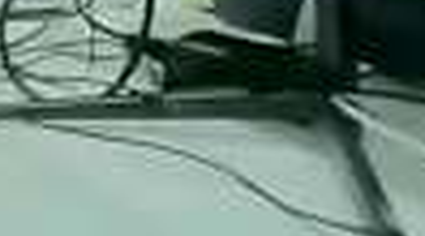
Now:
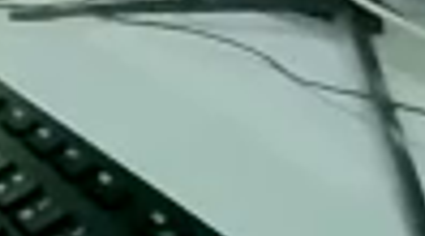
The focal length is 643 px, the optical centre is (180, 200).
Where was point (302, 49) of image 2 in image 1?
[285, 166]
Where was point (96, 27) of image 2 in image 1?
[41, 136]
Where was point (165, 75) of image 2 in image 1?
[127, 201]
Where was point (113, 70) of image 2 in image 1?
[64, 194]
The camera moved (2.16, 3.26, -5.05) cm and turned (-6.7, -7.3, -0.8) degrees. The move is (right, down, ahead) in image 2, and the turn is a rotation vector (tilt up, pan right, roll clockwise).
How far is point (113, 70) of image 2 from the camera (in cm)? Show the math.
In image 1: (64, 194)
Lens distortion: small
With the camera's turn undone = (64, 194) rotated by (6.7, 7.3, 0.8) degrees = (147, 118)
Shift in y = 118 − 70 = 48 px
Pixels from centre = 118 − 200 = -82 px
Depth = (focal length × move down − pixels from centre × move ahead) ÷ shift = (643 × 3.26 − (-82) × (-5.05)) ÷ 48 = (2096.18 − 414.1) ÷ 48 = 1682.08 ÷ 48 = 35.0 cm
